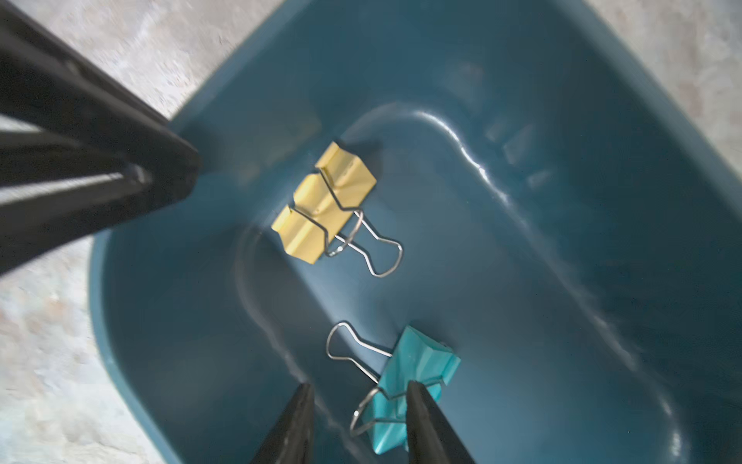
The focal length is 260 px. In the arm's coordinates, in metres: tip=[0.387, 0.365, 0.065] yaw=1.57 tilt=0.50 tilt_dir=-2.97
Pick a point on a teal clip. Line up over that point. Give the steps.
Teal clip: pixel (421, 361)
Spot straight below the gripper: (368, 352)
Offset right in the picture ≈ 0.025 m
Offset up in the picture ≈ 0.001 m
Picture right, in the arm's axes = (cos(yaw), sin(yaw)) = (cos(1.57), sin(1.57)) = (0.001, 1.000)
Picture up, in the arm's axes = (-sin(yaw), cos(yaw)) = (-1.000, 0.001)
Move = offset right × picture right + offset up × picture up = 0.025 × (0.001, 1.000) + 0.001 × (-1.000, 0.001) = (-0.001, 0.025) m
New position = tip + move = (0.387, 0.365) + (-0.001, 0.025) = (0.386, 0.390) m
Distance to move = √((-0.001)² + 0.025²) = 0.025 m
Lined up before moving (within 0.02 m)? 0.025 ≥ 0.02, so no
